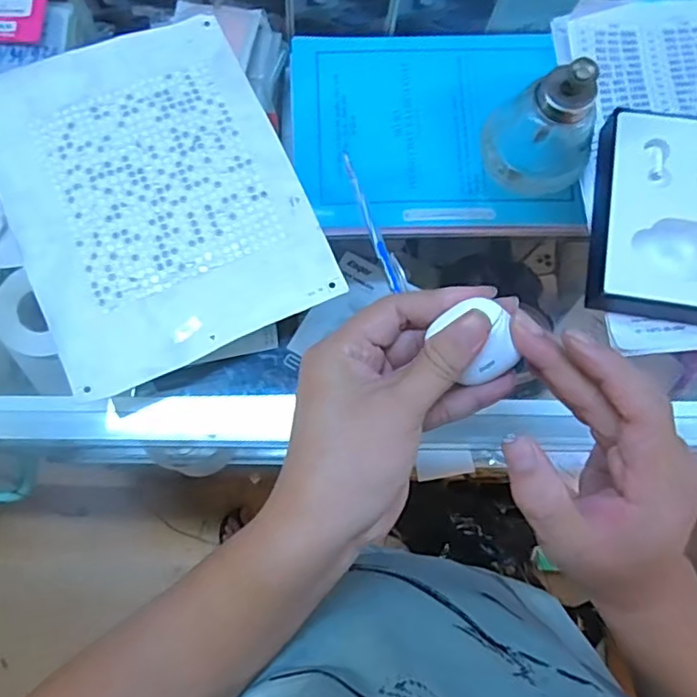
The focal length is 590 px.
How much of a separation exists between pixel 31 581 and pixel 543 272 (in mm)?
1355

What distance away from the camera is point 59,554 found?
4.589 feet

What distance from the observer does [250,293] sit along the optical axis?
1.392ft

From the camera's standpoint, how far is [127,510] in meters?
1.43

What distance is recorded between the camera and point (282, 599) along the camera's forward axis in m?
0.29

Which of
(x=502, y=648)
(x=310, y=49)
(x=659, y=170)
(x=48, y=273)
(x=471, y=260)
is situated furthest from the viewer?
(x=471, y=260)

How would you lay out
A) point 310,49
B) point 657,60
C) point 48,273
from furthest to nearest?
point 310,49 → point 657,60 → point 48,273

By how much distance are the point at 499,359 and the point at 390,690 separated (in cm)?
16.9

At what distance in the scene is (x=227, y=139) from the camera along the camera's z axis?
44.2 cm

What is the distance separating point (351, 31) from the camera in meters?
0.61

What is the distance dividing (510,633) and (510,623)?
0.02 meters

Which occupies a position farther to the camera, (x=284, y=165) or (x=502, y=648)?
(x=284, y=165)

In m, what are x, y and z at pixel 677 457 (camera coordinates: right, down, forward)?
(0.154, 0.052, 0.289)

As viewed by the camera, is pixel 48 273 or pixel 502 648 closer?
pixel 502 648

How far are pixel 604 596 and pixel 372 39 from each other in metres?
0.55

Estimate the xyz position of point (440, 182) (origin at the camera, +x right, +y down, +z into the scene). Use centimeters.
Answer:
(8.8, -16.0, 58.6)

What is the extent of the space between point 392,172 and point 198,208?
0.23m

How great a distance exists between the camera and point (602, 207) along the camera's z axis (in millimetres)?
468

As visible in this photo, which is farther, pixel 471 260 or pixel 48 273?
pixel 471 260

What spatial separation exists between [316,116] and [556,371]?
40.4 centimetres

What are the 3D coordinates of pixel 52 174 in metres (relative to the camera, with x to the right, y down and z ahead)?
(-0.222, -0.130, 0.429)

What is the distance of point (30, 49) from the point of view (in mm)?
502

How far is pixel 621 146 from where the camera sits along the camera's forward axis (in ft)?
1.53
